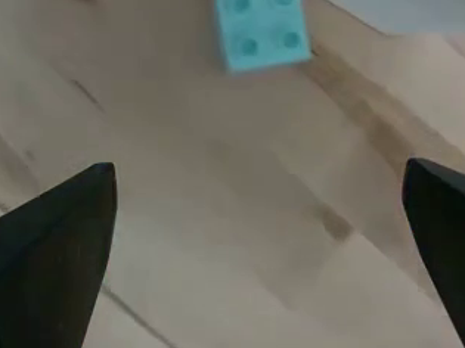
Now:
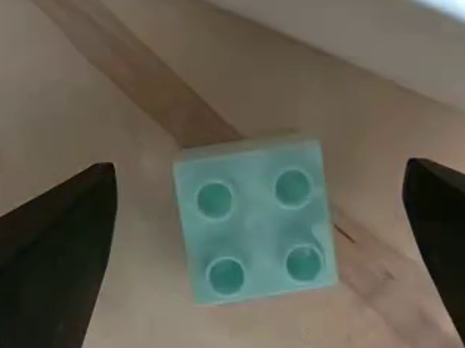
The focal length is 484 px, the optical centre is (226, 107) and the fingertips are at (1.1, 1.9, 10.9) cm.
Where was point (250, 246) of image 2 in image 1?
[260, 33]
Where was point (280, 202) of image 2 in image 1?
[277, 4]
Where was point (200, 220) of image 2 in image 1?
[232, 15]
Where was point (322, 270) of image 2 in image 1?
[300, 43]
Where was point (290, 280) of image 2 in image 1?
[283, 47]
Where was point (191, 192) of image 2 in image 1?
[226, 3]
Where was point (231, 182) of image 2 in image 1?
out of view
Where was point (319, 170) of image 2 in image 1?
out of view
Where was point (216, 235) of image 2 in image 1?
[241, 27]
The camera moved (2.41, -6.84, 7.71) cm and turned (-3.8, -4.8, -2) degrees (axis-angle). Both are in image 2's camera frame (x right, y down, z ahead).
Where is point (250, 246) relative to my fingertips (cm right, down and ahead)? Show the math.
In image 1: (260, 33)
Lens distortion: small
Corrected for the turn = (260, 33) rotated by (3.8, 4.8, 2) degrees = (305, 1)
Shift in y = 1 - 246 = -245 px
Pixels from centre = 1 - 107 = -106 px
Depth = (focal length × move down - pixels from centre × move ahead) / shift = (484 × (-6.84) - (-106) × 7.71) / (-245) = (-3310.56 - (-817.26)) / (-245) = -2493.3 / (-245) = 10.2 cm
Right of the camera = (x - centre x) × depth / focal length = (250 - 226) × 10.2 / 484 = 0.5 cm
Down from the camera = (y - centre y) × depth / focal length = (246 - 107) × 10.2 / 484 = 2.9 cm
Offset = (right, down, depth) - fingertips = (0.5, 2.9, 10.2) - (1.1, 1.9, 10.9) = (-0.6, 1.0, -0.7) cm
Between the fingers? yes
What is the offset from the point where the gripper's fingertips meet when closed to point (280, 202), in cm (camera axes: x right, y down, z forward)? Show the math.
In image 1: (277, 4)
Lens distortion: small
Corrected for the turn = (277, 4) rotated by (3.8, 4.8, 2) degrees = (324, -29)
Shift in y = -29 - 202 = -231 px
Pixels from centre = -29 - 107 = -136 px
Depth = (focal length × move down - pixels from centre × move ahead) / shift = (484 × (-6.84) - (-136) × 7.71) / (-231) = (-3310.56 - (-1048.56)) / (-231) = -2262 / (-231) = 9.8 cm
Right of the camera = (x - centre x) × depth / focal length = (280 - 226) × 9.8 / 484 = 1.1 cm
Down from the camera = (y - centre y) × depth / focal length = (202 - 107) × 9.8 / 484 = 1.9 cm
Offset = (right, down, depth) - fingertips = (1.1, 1.9, 9.8) - (1.1, 1.9, 10.9) = (0.0, 0.0, -1.1) cm
Between the fingers? yes
